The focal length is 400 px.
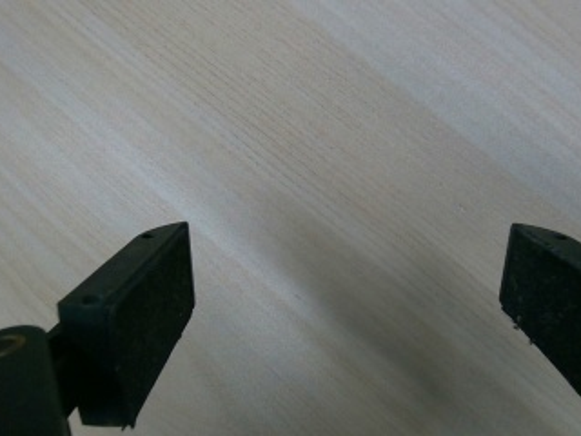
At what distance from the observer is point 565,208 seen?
0.124 meters

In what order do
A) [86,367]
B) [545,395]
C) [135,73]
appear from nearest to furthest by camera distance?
[86,367] → [545,395] → [135,73]

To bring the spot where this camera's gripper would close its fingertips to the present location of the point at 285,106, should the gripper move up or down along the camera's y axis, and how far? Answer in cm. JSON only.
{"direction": "up", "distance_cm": 4.6}

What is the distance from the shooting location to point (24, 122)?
15.7cm

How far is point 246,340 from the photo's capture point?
0.145m

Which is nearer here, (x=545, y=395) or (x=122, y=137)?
(x=545, y=395)

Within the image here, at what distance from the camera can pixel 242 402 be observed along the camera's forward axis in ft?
0.479

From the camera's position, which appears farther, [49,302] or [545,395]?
[49,302]

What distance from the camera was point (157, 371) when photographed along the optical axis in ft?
0.260

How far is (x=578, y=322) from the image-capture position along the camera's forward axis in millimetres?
70

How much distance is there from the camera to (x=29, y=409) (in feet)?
0.161

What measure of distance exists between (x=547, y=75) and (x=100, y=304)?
0.465ft

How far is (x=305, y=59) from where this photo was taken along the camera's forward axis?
0.450 ft

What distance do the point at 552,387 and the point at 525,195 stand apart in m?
0.065

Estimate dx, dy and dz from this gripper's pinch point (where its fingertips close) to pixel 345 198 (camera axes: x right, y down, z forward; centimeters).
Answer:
(0.4, -1.3, 2.5)

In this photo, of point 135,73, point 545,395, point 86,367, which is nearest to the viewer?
point 86,367

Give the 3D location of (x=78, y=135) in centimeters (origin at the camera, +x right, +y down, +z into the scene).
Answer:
(-8.0, -3.1, 15.3)

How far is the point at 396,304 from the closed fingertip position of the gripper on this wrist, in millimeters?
39

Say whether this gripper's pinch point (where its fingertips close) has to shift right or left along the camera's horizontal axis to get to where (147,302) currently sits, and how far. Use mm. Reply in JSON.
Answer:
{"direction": "left", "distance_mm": 42}

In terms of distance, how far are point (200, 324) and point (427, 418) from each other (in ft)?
0.287

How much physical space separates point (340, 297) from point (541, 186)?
0.252 ft

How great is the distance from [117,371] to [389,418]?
0.106 meters

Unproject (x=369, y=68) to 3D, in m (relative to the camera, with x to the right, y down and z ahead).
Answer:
(0.027, -0.051, 0.133)

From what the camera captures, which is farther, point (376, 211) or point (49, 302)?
point (49, 302)

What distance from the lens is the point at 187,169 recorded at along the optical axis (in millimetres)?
146

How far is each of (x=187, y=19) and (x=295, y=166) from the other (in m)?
0.066

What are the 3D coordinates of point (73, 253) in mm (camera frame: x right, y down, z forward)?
(-83, 14, 155)
